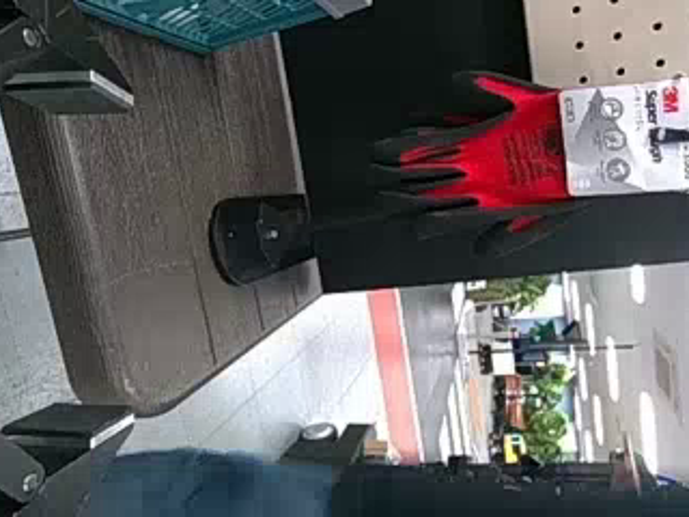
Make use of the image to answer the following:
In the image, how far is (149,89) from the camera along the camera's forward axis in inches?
13.26

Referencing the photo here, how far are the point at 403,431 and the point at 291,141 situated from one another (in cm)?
320.5

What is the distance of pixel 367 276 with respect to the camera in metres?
0.570

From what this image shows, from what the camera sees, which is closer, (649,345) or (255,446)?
(255,446)

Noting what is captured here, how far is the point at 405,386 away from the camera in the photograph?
131.95 inches

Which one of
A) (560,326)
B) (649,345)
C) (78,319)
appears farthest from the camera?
(560,326)

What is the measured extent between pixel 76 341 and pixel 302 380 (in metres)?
1.853

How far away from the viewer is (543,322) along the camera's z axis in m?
4.691

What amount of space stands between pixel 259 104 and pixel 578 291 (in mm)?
4713

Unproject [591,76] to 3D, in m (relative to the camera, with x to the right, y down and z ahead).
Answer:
(0.218, -0.161, 0.409)

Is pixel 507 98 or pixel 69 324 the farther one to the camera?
pixel 507 98

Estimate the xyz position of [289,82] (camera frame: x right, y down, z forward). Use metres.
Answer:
(-0.064, -0.204, 0.542)

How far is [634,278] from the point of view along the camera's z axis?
4.216m

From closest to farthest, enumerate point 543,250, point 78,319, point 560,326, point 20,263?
1. point 78,319
2. point 543,250
3. point 20,263
4. point 560,326

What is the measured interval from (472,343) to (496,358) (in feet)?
0.920

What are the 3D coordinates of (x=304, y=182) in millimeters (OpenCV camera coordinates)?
(-47, -91, 558)

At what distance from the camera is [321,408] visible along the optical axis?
7.284 ft

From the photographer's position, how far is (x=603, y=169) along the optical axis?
31.9 cm

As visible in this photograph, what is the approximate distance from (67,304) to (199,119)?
189mm

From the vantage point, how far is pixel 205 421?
56.21 inches

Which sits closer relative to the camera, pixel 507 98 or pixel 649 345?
pixel 507 98

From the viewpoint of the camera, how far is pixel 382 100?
0.506 metres

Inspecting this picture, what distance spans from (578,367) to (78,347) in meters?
5.015
